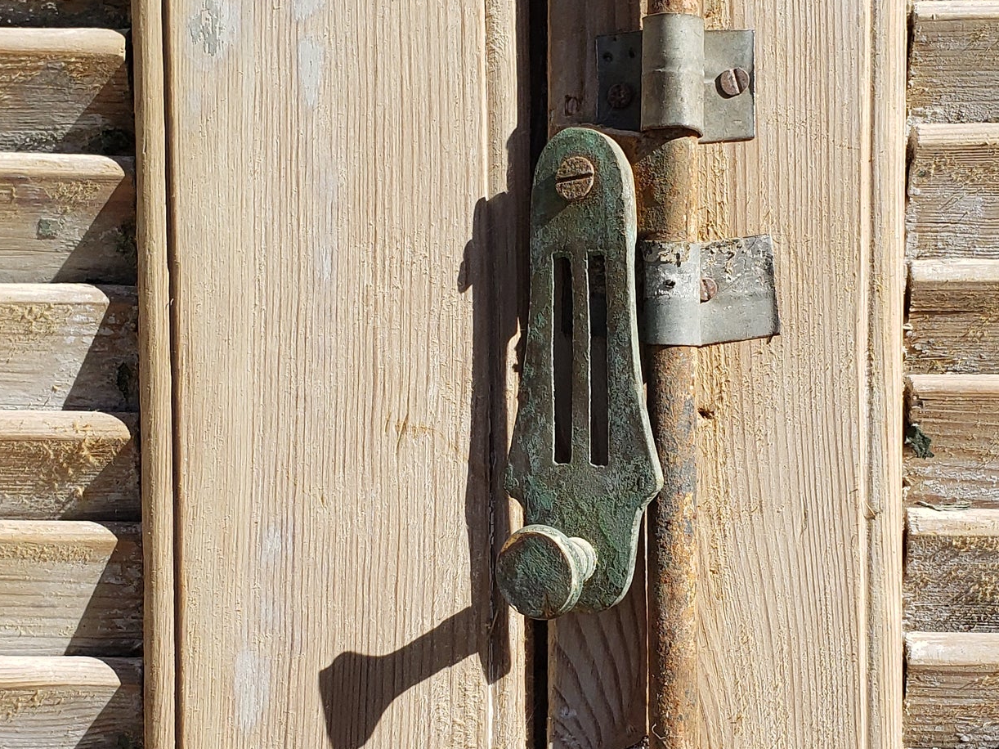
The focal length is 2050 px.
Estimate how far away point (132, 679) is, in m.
0.606
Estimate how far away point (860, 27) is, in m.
0.588
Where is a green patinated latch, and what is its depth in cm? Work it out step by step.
Location: (577, 391)
Opposite edges: (572, 604), (587, 127)
Span in pixels = sqrt((587 - 572)^2 + (604 - 127)^2) = 477 px
True span ≈ 13.1 cm
Depth = focal length * true span / span in pixels = 2050 * 13.1 / 477 = 56.3 cm
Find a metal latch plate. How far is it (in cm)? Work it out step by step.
Location: (716, 101)
Opposite edges: (599, 82), (752, 89)
Span in pixels = sqrt((752 - 599)^2 + (89 - 82)^2) = 153 px
True span ≈ 4.4 cm
Depth = focal length * true span / span in pixels = 2050 * 4.4 / 153 = 59.0 cm
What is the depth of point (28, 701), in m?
0.606
